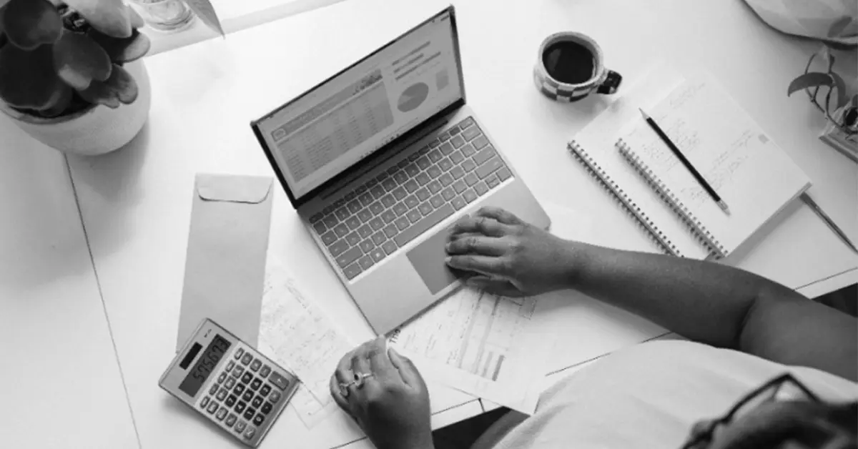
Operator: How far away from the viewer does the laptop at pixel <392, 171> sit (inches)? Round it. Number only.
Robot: 48
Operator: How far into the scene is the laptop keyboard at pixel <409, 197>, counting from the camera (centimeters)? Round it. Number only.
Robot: 122
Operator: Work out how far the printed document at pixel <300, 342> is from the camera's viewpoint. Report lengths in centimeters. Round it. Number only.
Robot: 119
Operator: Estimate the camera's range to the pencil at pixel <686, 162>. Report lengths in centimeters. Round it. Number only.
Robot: 124
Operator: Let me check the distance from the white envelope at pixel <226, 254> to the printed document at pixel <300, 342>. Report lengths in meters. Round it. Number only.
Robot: 0.15
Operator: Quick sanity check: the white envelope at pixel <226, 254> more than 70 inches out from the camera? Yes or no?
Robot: No
